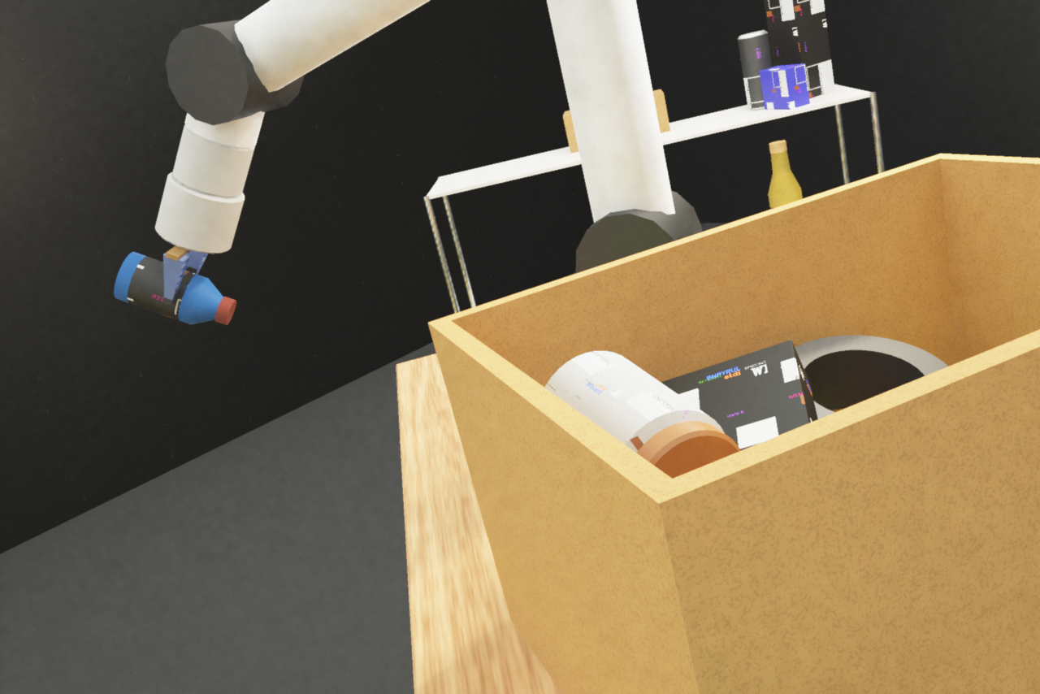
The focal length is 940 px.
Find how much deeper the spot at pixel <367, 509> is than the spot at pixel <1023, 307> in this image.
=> 196.6cm
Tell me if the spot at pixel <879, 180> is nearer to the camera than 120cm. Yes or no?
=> Yes
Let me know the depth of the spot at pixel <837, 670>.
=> 35.5cm
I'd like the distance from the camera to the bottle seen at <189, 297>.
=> 103.9cm
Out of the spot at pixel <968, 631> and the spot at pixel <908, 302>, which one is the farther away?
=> The spot at pixel <908, 302>
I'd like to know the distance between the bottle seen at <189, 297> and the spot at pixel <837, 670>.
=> 85.6cm
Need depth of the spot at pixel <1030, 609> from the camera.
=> 38.4cm
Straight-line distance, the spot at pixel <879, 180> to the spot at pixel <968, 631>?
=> 37.5cm
